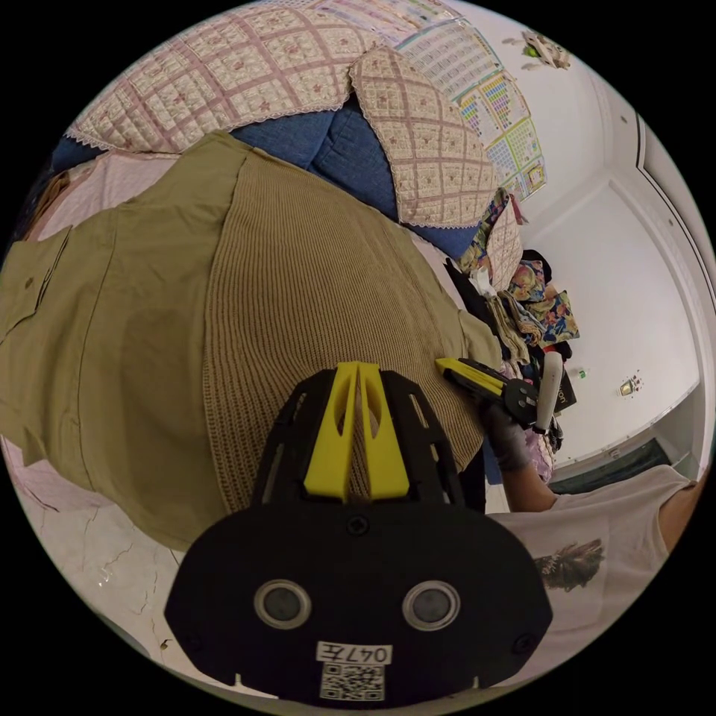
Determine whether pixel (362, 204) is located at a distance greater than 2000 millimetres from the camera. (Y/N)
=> N.
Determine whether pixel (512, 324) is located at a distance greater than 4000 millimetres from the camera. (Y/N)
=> N.
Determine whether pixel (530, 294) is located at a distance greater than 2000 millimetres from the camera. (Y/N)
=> Y.
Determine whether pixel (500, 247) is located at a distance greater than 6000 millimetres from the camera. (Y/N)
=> N.
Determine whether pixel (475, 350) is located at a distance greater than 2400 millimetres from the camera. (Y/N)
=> N.
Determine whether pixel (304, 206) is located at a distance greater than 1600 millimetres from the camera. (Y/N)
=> N.
